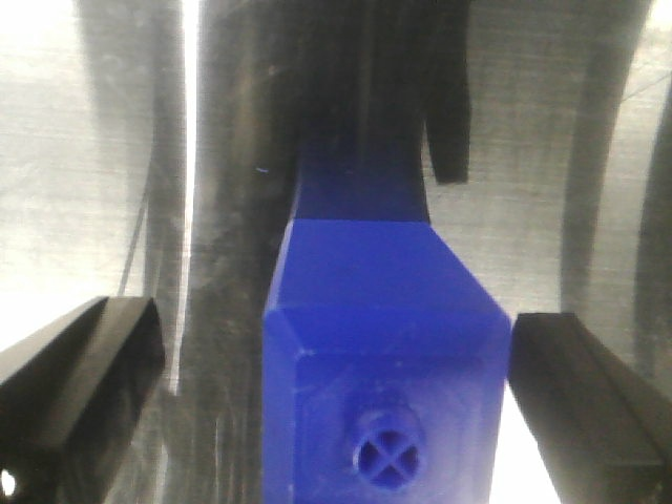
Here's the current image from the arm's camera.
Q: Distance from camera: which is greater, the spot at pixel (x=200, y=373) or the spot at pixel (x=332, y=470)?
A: the spot at pixel (x=200, y=373)
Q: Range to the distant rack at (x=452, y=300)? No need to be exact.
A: The camera can't see the distant rack from here.
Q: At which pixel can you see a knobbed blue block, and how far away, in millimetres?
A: (x=378, y=305), 95 millimeters
